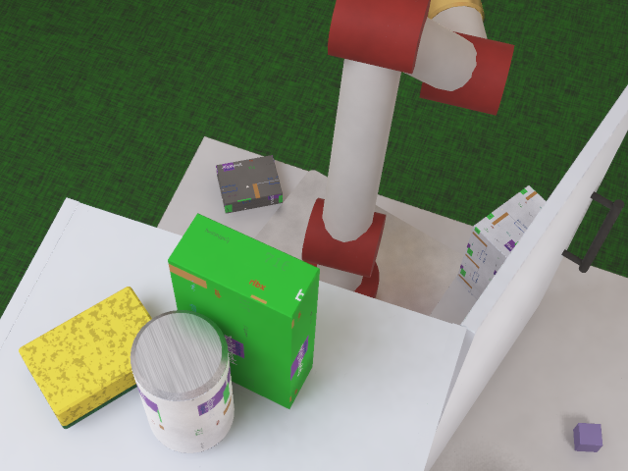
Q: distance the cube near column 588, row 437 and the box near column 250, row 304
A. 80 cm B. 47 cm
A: A
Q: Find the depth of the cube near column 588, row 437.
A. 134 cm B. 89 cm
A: A
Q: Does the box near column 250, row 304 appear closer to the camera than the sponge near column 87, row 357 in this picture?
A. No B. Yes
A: B
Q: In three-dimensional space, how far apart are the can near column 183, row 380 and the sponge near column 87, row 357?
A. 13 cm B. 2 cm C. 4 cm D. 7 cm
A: A
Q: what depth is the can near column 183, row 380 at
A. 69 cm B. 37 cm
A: A
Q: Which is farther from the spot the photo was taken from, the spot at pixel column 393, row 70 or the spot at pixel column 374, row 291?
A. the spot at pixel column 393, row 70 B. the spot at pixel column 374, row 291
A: B
